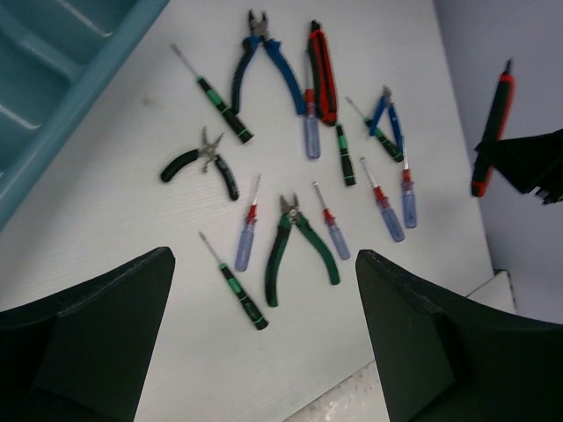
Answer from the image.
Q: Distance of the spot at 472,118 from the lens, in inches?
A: Around 28.8 inches.
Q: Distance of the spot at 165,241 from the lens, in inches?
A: Around 15.5 inches.
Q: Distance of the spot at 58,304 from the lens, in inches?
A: Around 3.3 inches.
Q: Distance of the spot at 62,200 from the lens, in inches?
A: Around 13.6 inches.
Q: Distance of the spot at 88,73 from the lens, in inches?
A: Around 11.1 inches.
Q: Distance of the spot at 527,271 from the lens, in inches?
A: Around 28.5 inches.
